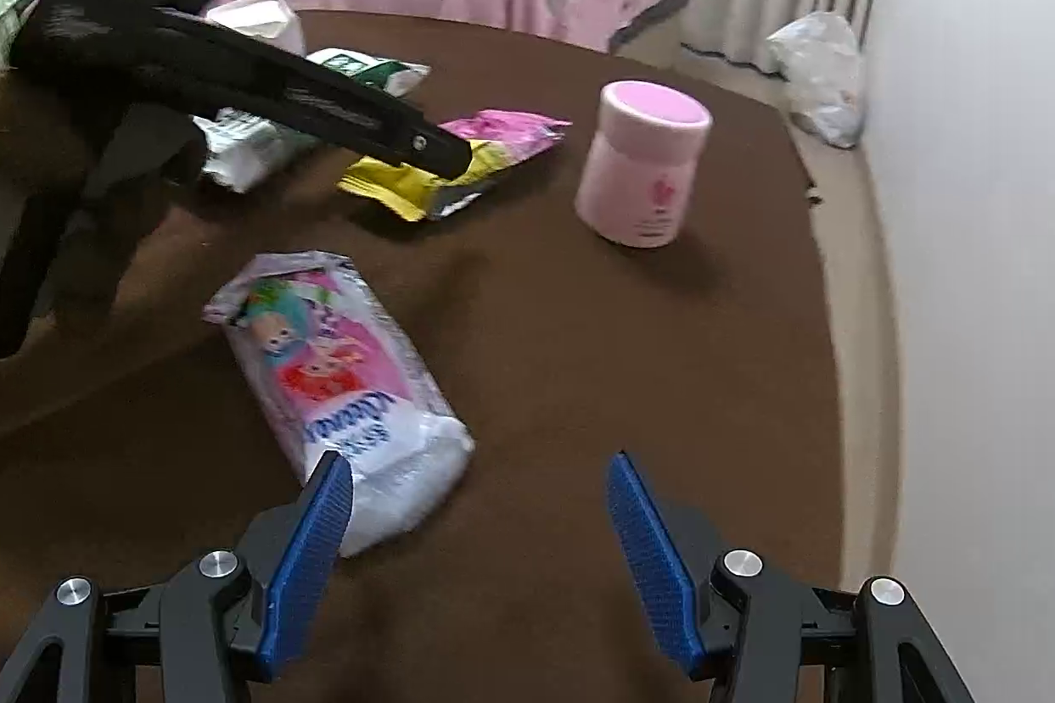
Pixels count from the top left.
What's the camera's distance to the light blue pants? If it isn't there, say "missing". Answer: missing
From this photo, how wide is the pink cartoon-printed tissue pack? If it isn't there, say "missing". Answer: 2.1 in
